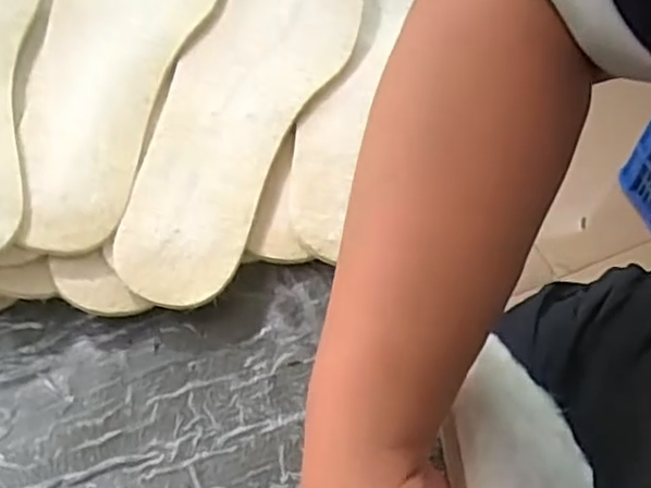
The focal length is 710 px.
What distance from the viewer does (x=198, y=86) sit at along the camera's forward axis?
0.409 metres

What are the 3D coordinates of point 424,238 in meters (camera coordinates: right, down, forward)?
(0.035, -0.002, 0.254)

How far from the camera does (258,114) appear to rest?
0.405 meters

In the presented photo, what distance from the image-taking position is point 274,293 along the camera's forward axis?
0.373 meters

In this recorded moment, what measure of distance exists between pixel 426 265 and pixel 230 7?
0.264m

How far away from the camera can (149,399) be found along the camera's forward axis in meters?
0.344

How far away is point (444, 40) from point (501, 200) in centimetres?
6.0

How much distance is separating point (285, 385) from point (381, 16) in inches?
10.51

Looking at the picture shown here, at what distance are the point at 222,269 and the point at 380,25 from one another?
219 mm

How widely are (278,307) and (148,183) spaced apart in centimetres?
9.5

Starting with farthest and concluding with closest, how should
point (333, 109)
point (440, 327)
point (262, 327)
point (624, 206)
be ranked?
point (624, 206)
point (333, 109)
point (262, 327)
point (440, 327)

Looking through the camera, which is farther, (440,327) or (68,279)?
(68,279)

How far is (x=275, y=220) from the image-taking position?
376 mm

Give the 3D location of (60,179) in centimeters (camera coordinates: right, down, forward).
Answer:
(-13.6, -3.3, 36.2)

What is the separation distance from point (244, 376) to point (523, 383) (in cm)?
13.7

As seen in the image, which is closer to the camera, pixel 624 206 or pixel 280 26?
pixel 280 26

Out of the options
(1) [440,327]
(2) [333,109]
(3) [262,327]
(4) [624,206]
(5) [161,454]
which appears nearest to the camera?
(1) [440,327]

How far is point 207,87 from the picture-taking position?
40.9 centimetres

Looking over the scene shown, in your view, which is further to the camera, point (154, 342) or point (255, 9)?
point (255, 9)

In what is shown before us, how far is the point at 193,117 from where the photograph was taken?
15.65 inches

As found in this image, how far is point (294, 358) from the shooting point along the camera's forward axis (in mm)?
355

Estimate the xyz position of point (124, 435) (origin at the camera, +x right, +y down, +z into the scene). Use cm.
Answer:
(-9.8, 9.3, 33.5)

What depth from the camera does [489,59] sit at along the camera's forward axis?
25.8 centimetres
